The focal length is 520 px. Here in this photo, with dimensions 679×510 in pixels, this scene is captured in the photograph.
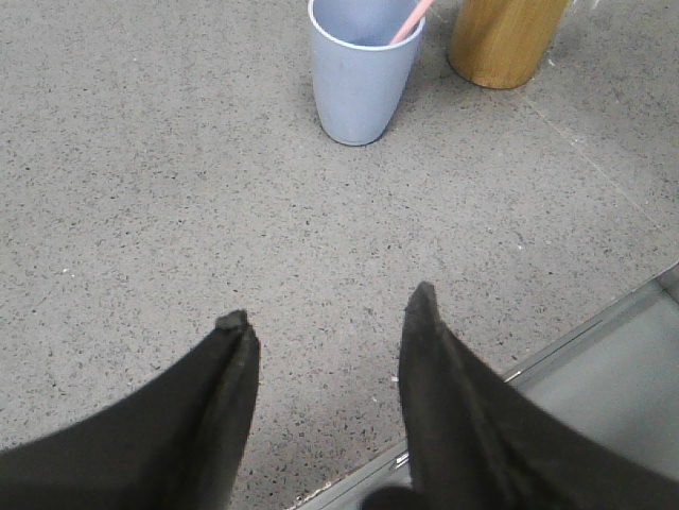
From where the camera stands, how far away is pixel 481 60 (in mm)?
449

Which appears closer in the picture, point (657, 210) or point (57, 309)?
point (57, 309)

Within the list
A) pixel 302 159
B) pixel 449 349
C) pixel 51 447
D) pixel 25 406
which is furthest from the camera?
pixel 302 159

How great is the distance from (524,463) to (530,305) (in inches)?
12.03

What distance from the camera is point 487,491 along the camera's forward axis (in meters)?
0.07

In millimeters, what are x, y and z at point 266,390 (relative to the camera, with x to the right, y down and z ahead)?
(-44, 95, 311)

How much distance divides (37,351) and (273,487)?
0.539 feet

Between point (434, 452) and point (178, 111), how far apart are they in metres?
0.39

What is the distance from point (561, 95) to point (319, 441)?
0.36 meters

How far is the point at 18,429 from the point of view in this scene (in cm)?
29.3

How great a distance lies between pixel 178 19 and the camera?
0.49 metres

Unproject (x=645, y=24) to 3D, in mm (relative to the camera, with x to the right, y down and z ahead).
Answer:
(309, -209, 531)

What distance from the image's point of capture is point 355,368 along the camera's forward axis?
0.32 metres

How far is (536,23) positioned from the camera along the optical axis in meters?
0.41

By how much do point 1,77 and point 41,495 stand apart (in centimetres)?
49.0

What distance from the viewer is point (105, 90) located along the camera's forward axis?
1.440 ft

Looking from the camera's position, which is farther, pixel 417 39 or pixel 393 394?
pixel 417 39

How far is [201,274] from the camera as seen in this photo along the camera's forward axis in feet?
1.15

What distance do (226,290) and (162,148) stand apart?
13.7 centimetres

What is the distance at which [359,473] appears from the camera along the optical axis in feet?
0.95

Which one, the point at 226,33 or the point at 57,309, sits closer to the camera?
the point at 57,309

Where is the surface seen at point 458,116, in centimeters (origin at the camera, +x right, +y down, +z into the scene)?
(10.1, -9.8, 44.6)

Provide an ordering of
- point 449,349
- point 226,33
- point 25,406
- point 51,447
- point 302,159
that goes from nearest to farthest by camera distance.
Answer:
point 51,447, point 449,349, point 25,406, point 302,159, point 226,33
